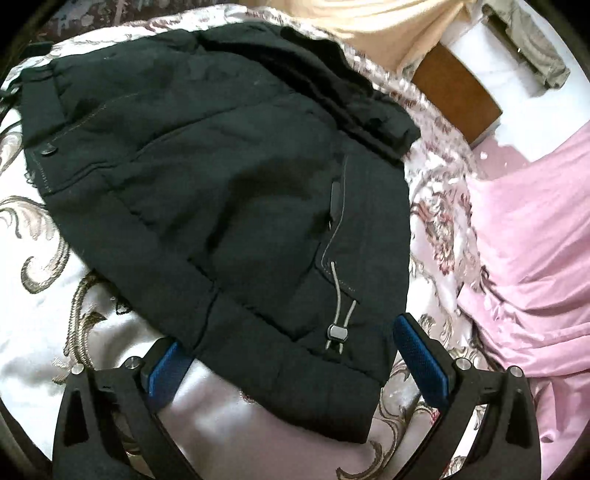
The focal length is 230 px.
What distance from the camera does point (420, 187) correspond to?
1.230ft

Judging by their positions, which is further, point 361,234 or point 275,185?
point 361,234

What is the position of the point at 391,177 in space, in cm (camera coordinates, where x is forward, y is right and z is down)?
(29.1, 13.5, -10.3)

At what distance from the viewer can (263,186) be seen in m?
0.15

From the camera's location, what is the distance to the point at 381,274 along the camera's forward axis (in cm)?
17.0

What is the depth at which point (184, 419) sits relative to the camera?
2.82 inches

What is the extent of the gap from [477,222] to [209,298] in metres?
0.69

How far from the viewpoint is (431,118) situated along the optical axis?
2.563 ft

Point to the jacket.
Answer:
(221, 166)

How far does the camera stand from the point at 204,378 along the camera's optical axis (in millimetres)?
88

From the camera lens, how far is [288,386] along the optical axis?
9.7 centimetres

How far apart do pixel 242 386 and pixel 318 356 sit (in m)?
0.05

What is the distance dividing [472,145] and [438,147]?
116.8 centimetres

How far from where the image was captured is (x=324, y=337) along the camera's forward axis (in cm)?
12.6

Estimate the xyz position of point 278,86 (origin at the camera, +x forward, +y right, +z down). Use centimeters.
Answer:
(27.4, -2.6, -24.2)

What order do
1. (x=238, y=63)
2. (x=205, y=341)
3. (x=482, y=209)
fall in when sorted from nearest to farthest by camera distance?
(x=205, y=341)
(x=238, y=63)
(x=482, y=209)

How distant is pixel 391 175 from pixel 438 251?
0.13 metres

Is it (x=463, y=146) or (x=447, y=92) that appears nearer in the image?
(x=463, y=146)
